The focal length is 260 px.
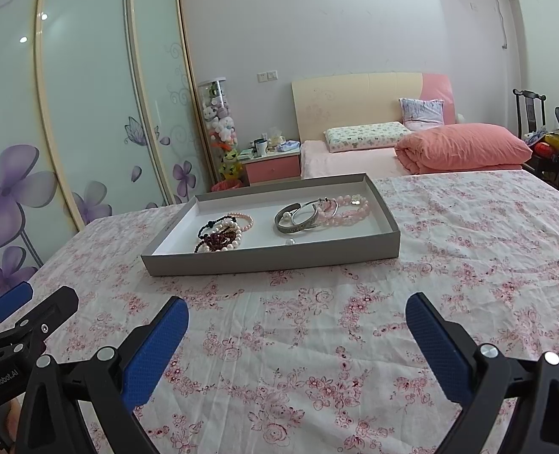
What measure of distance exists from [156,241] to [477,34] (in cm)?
307.6

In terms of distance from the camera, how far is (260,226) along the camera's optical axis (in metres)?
0.399

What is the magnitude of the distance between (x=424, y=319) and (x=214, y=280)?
260 mm

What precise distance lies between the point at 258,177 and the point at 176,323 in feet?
6.742

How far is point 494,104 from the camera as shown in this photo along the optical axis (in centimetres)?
179.8

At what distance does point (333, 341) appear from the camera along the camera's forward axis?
7.88 inches

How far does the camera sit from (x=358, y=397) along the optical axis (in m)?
0.150

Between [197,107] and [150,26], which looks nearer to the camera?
[150,26]

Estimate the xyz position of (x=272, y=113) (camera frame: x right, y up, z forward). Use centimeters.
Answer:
(-7.2, 100.0, 216.5)

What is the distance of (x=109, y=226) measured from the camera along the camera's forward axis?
553 millimetres

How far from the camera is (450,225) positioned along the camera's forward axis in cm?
30.4

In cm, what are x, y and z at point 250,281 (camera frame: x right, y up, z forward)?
(-3.3, -6.1, 29.3)

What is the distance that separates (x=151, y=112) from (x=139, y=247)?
144.9cm

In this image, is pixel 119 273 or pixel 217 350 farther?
pixel 119 273

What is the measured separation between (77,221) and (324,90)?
1.993 m

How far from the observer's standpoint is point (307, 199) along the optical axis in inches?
17.69

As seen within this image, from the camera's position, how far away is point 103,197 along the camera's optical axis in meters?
1.087

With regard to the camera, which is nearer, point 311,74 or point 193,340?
point 193,340

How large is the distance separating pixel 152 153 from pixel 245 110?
1006 millimetres

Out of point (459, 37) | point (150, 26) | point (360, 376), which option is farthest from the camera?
point (459, 37)

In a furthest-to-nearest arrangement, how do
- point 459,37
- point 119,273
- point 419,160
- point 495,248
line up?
point 459,37, point 419,160, point 119,273, point 495,248

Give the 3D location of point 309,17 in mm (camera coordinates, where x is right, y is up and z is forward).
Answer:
(221, 1803, 1709)

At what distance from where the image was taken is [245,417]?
0.497 feet
